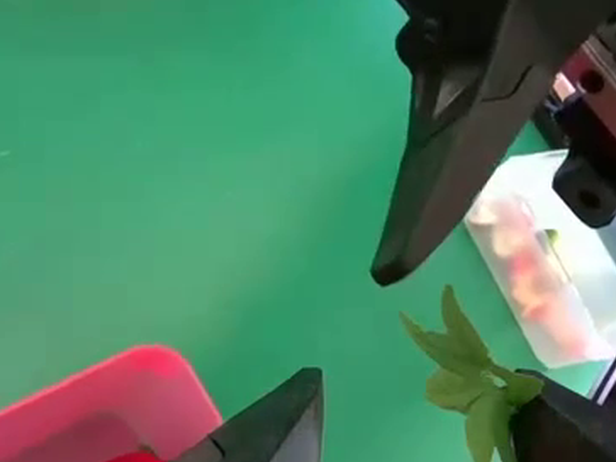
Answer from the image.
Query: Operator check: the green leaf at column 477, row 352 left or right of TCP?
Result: I'd say right.
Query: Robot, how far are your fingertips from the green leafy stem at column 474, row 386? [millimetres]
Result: 15 millimetres in a straight line.
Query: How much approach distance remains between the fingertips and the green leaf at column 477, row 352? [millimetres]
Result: It's 7 millimetres.
